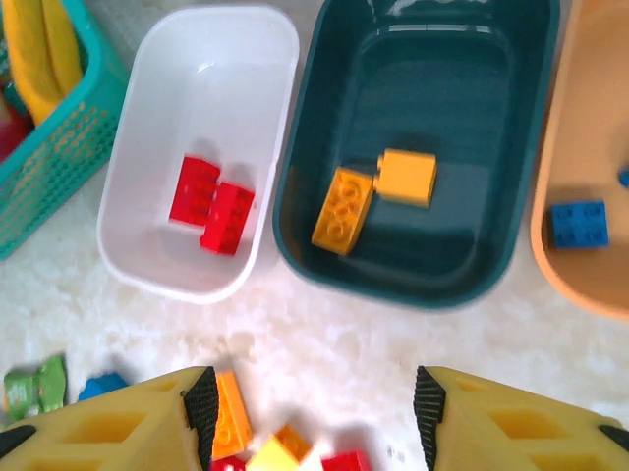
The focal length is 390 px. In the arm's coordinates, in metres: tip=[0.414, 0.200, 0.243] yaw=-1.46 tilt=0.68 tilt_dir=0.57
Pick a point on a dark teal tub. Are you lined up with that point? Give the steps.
Dark teal tub: pixel (432, 59)
Where the gripper would land if lowered straight down: (412, 322)
Offset right in the picture ≈ 0.026 m
Offset up in the picture ≈ 0.219 m
Picture right, in the arm's axes = (cos(yaw), sin(yaw)) = (cos(-1.46), sin(-1.46)) = (0.111, -0.994)
Picture up, in the arm's axes = (-sin(yaw), cos(yaw)) = (0.994, 0.111)
Move = offset right * picture right + offset up * picture up = 0.026 * (0.111, -0.994) + 0.219 * (0.994, 0.111) = (0.221, -0.002) m
New position = tip + move = (0.414, 0.200) + (0.221, -0.002) = (0.635, 0.198) m
Length of the move = sqrt(0.221^2 + (-0.002)^2) = 0.221 m
Lined up (within 0.02 m)? 0.221 >= 0.02, so no
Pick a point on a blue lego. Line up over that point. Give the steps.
Blue lego: pixel (578, 224)
Where the gripper would land if lowered straight down: (412, 322)
Offset right in the picture ≈ 0.115 m
Offset up in the picture ≈ 0.069 m
Picture right, in the arm's axes = (cos(yaw), sin(yaw)) = (cos(-1.46), sin(-1.46)) = (0.111, -0.994)
Picture up, in the arm's axes = (-sin(yaw), cos(yaw)) = (0.994, 0.111)
Move = offset right * picture right + offset up * picture up = 0.115 * (0.111, -0.994) + 0.069 * (0.994, 0.111) = (0.081, -0.107) m
New position = tip + move = (0.414, 0.200) + (0.081, -0.107) = (0.495, 0.093) m
Length of the move = sqrt(0.081^2 + (-0.107)^2) = 0.134 m
Already lined up (within 0.02 m)? 0.134 >= 0.02, so no
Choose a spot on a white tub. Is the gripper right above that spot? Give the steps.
White tub: pixel (211, 118)
Where the gripper would land if lowered straight down: (412, 322)
Offset right in the picture ≈ -0.188 m
Offset up in the picture ≈ 0.200 m
Picture right, in the arm's axes = (cos(yaw), sin(yaw)) = (cos(-1.46), sin(-1.46)) = (0.111, -0.994)
Picture up, in the arm's axes = (-sin(yaw), cos(yaw)) = (0.994, 0.111)
Move = offset right * picture right + offset up * picture up = -0.188 * (0.111, -0.994) + 0.200 * (0.994, 0.111) = (0.178, 0.209) m
New position = tip + move = (0.414, 0.200) + (0.178, 0.209) = (0.592, 0.409) m
Length of the move = sqrt(0.178^2 + 0.209^2) = 0.275 m
Lined up (within 0.02 m)? 0.275 >= 0.02, so no
